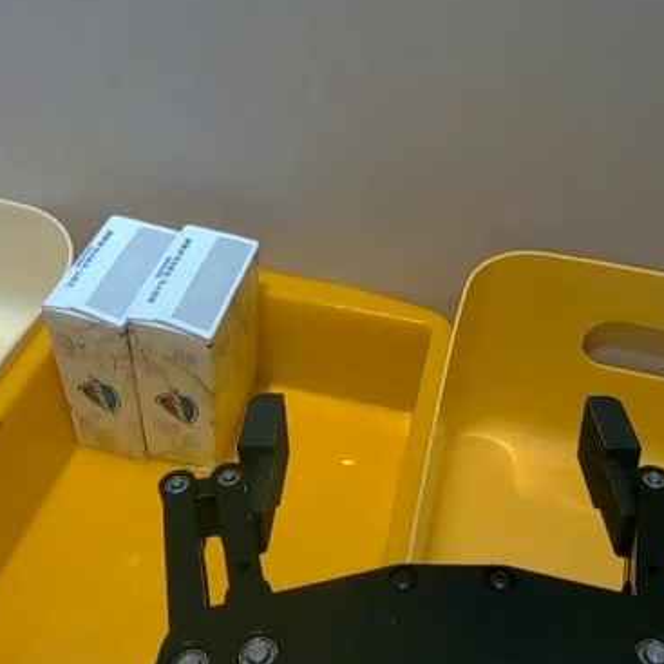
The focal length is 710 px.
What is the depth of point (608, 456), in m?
0.152
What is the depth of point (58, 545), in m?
0.311
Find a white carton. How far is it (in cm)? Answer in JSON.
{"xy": [85, 308], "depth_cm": 27.8}
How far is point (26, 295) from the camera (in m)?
0.391
